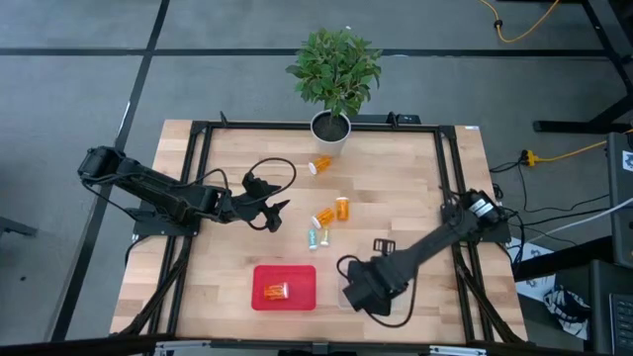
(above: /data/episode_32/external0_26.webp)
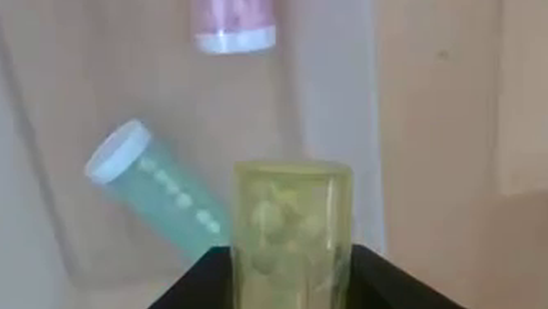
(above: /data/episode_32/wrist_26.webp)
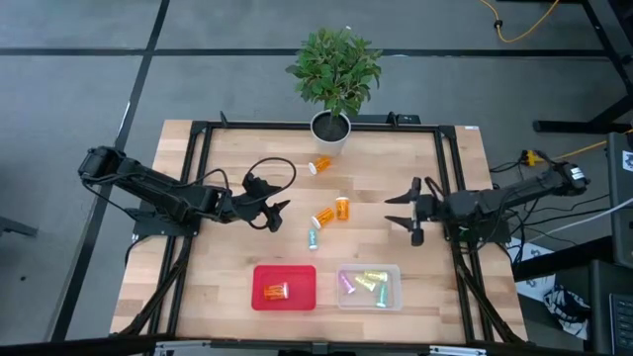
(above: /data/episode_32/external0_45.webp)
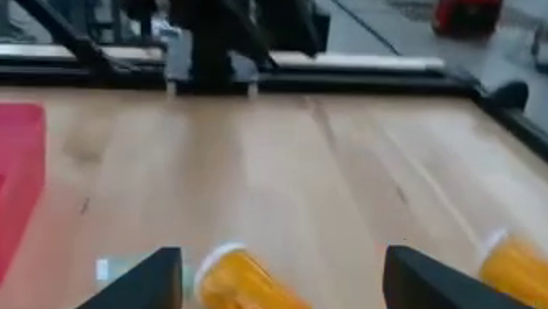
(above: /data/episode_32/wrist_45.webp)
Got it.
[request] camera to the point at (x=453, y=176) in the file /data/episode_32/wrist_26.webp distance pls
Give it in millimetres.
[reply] About 235 millimetres from the camera.
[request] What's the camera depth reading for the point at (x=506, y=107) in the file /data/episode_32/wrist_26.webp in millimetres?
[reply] Its depth is about 228 millimetres.
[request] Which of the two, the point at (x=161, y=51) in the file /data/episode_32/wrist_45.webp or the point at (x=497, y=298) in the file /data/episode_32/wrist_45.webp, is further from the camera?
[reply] It would be the point at (x=161, y=51) in the file /data/episode_32/wrist_45.webp.
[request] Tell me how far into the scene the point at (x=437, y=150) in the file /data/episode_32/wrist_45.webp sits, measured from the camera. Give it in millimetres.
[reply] It's roughly 613 millimetres from the lens.
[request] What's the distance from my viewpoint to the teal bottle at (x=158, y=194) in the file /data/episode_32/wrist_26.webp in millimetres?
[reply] It's about 199 millimetres away.
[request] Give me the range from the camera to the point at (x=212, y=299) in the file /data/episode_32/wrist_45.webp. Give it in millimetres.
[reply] 330 millimetres.
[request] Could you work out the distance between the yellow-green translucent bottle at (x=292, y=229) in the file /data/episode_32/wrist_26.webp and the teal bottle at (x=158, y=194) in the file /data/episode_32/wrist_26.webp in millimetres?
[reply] Best guess: 113 millimetres.
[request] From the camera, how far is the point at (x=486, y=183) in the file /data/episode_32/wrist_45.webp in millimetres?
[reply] The depth is 553 millimetres.
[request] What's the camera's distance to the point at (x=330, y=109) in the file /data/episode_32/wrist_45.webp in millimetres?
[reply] 701 millimetres, roughly.
